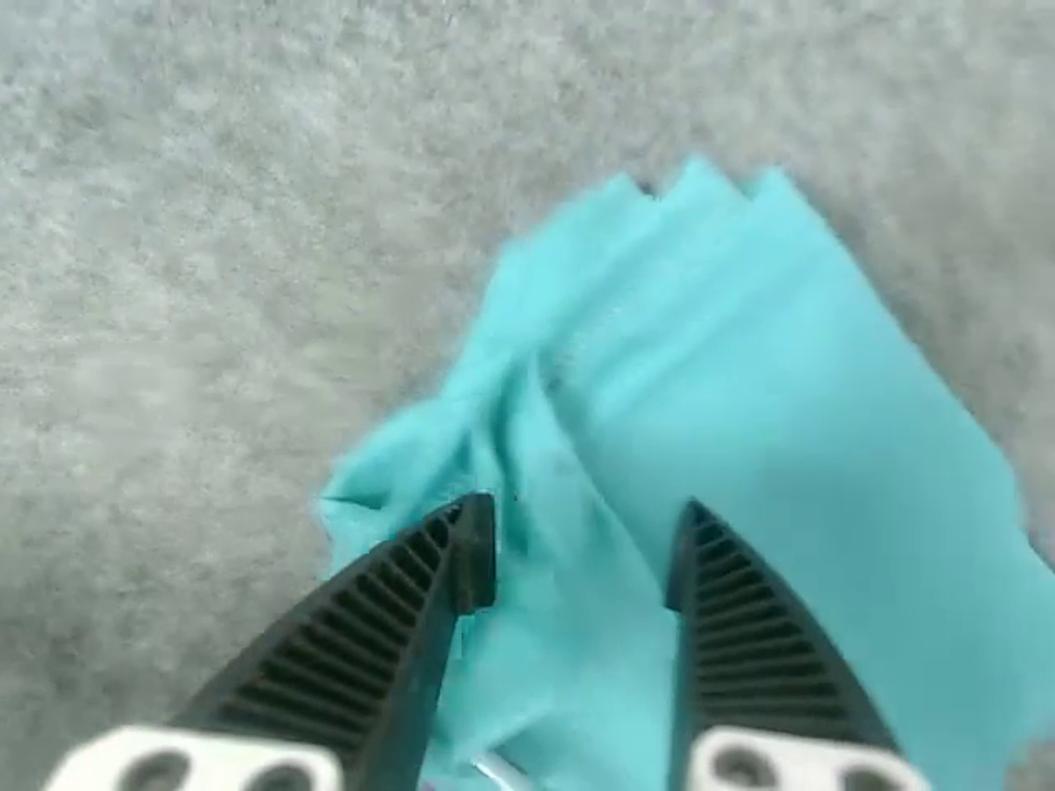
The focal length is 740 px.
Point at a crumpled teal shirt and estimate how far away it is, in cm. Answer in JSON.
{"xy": [775, 379], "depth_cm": 16.0}
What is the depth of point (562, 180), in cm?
18.3
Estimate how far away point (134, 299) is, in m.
0.179
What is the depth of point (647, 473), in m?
0.159
